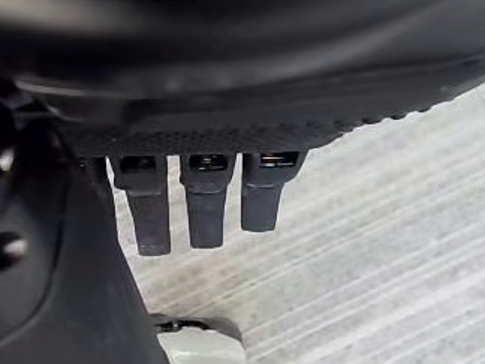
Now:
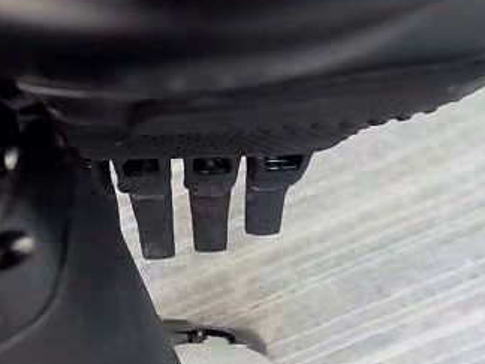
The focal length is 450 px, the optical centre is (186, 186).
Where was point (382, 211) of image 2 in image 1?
[349, 196]
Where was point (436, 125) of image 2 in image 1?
hidden
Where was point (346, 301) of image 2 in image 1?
[318, 286]
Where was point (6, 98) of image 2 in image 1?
on the gripper
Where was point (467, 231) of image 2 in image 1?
[431, 211]
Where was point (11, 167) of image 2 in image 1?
on the gripper
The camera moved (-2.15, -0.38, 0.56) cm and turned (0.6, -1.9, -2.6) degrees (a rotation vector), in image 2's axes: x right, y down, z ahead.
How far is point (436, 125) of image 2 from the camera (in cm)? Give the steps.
Match in image 1: hidden, so can't triangulate
Depth by eye ≈ 65.1 cm
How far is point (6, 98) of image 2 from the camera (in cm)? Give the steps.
Match in image 1: it moves with the camera, so can't triangulate
Depth by eye ≈ 6.6 cm
